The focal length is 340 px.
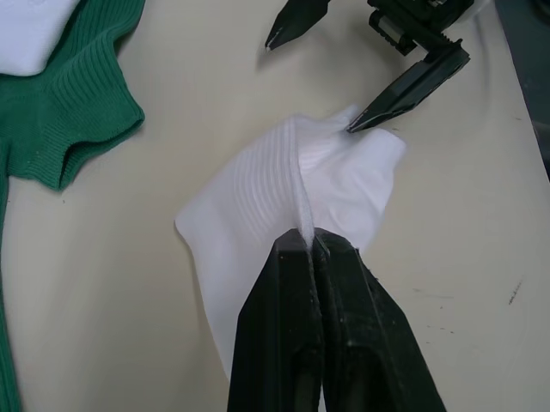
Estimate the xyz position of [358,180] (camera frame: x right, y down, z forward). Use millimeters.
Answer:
(40, -12, 167)

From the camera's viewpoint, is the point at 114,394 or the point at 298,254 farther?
the point at 114,394

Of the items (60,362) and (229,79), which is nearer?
(60,362)

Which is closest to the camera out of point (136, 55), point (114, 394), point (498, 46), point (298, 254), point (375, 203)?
point (298, 254)

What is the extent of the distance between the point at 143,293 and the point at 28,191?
0.079 meters

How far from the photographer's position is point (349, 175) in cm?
16.7

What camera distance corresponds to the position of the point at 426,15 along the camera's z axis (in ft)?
0.607

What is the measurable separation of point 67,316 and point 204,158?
10.0 cm

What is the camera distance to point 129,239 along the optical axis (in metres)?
0.165

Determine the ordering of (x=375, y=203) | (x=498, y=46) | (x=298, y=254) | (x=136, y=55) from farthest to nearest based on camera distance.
(x=498, y=46) → (x=136, y=55) → (x=375, y=203) → (x=298, y=254)

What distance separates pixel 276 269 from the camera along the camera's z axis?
2.77 inches

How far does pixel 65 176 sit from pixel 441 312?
200mm

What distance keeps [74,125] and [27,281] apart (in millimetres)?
78

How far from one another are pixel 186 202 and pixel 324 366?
0.131 m

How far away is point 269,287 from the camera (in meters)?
0.067

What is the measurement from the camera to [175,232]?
0.556ft

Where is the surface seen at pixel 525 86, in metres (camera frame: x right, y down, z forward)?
(0.185, -0.088, 0.251)

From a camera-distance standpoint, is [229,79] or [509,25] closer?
[229,79]

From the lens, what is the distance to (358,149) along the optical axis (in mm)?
173

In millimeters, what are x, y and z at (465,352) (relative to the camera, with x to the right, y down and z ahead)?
(92, 72, 165)

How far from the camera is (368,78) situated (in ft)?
0.761

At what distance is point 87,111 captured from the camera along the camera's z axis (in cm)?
17.5

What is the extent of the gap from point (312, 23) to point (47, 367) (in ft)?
0.750
